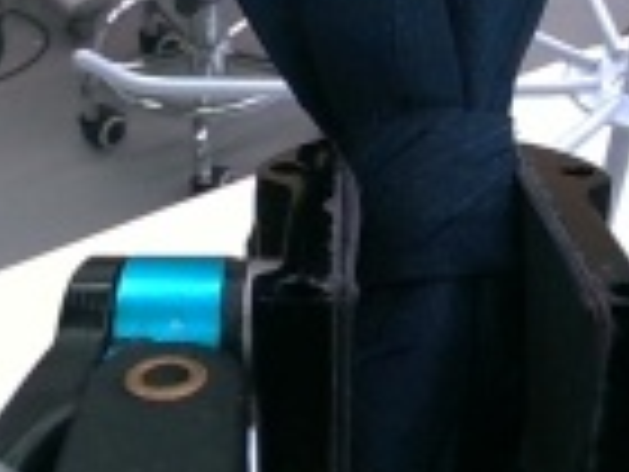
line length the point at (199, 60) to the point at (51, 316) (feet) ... 3
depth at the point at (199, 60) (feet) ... 4
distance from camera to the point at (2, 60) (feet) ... 5
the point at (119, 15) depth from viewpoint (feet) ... 5
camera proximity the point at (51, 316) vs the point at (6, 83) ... point at (51, 316)
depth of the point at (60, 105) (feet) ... 5
